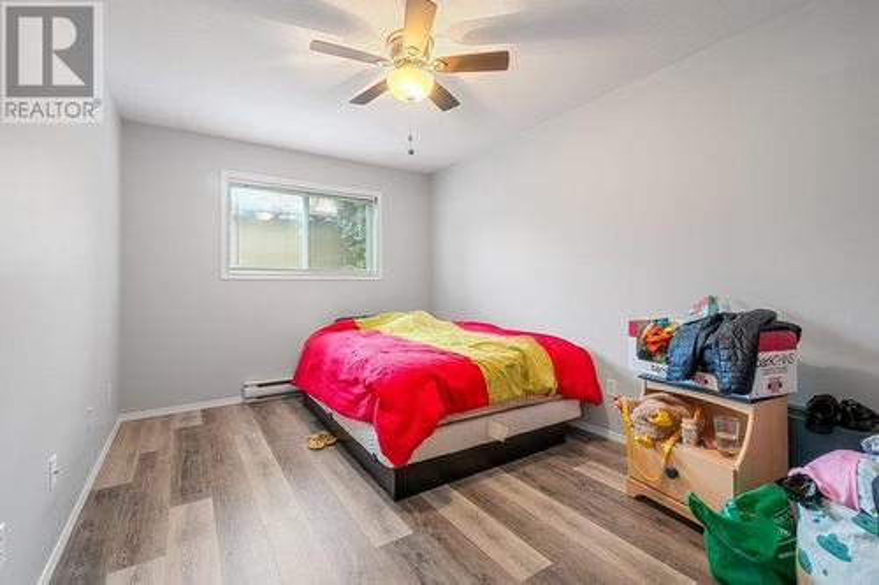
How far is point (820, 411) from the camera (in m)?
1.629
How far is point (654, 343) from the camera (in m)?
1.989
